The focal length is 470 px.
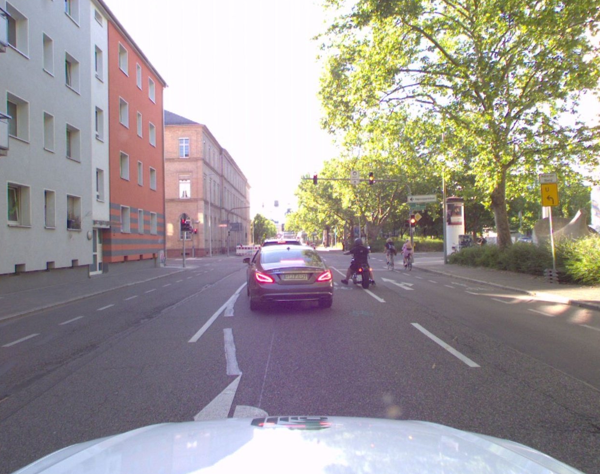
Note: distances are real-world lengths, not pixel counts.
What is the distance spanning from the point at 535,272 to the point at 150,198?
21165mm

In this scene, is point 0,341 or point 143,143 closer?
point 0,341

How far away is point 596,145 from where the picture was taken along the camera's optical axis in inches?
521

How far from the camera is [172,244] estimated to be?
158 feet

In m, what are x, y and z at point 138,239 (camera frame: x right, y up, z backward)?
(-9.11, -0.16, -25.95)

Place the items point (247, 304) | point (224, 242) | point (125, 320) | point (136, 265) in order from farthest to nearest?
point (224, 242) → point (136, 265) → point (247, 304) → point (125, 320)

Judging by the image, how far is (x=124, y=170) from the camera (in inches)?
967

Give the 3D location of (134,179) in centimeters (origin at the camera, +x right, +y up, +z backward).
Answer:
(-916, 313, -2544)

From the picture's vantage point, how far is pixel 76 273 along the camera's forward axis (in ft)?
61.1

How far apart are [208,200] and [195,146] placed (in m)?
6.06

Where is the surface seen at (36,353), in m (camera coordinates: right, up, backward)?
(-3.91, -1.70, -6.78)

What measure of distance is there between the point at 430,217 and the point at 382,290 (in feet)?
173

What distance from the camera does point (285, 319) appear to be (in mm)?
9067

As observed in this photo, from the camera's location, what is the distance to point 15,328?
9031mm

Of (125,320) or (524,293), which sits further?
(524,293)

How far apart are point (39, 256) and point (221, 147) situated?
45272 mm

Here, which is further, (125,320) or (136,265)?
(136,265)

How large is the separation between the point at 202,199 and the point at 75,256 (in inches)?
1195

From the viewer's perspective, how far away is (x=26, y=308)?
37.3ft

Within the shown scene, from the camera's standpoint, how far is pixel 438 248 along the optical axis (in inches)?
2047

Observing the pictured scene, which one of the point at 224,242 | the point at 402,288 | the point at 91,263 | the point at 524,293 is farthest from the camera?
the point at 224,242

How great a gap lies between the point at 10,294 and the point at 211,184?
4081 cm

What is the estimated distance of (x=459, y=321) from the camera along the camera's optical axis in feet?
28.9
